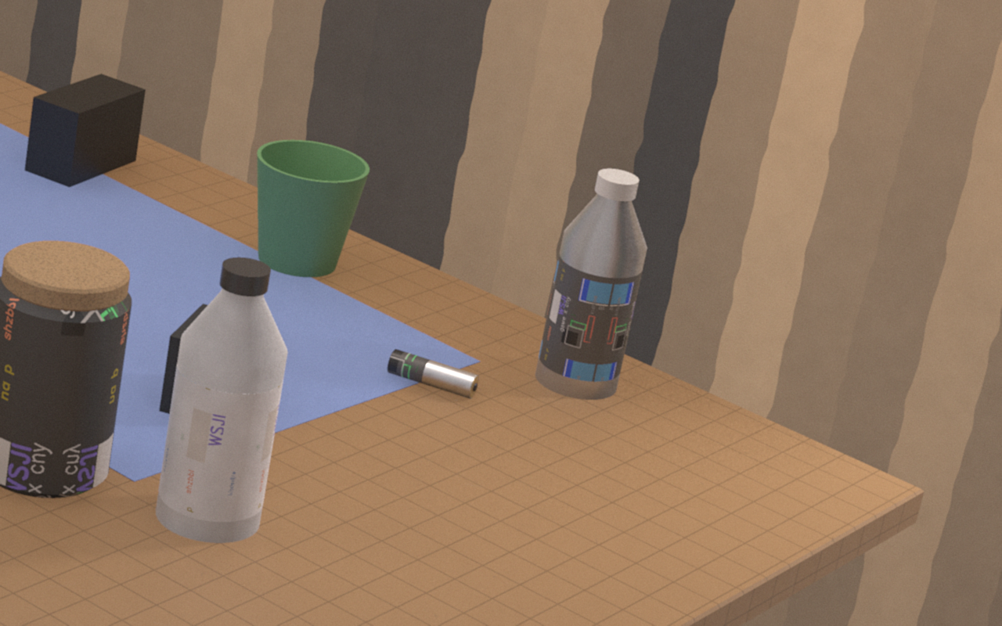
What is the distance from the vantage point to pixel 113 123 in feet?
7.438

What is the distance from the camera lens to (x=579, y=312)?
201.4 cm

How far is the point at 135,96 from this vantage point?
2.284m

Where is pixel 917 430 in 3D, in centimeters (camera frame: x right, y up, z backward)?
(34.2, -9.7, -227.9)

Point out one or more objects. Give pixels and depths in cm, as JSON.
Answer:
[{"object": "bottle", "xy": [224, 411], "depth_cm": 170.2}, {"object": "cup", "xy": [306, 204], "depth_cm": 212.0}]

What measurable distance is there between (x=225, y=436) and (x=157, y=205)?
22.22 inches

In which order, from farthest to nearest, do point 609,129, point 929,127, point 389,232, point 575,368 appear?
point 389,232, point 609,129, point 929,127, point 575,368

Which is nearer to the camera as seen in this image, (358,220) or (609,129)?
(609,129)

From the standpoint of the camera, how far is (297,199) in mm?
2119

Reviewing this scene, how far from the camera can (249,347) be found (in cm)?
169.4

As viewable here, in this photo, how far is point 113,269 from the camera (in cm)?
173.4

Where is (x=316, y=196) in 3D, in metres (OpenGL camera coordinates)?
(-0.140, 0.089, -2.117)

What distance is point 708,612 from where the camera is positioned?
1.772 m

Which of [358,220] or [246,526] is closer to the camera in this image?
[246,526]

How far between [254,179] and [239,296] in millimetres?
965

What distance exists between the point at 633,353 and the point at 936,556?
32.5 cm

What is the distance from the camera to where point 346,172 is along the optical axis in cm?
218.3

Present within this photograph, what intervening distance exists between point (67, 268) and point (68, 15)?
1.070 m
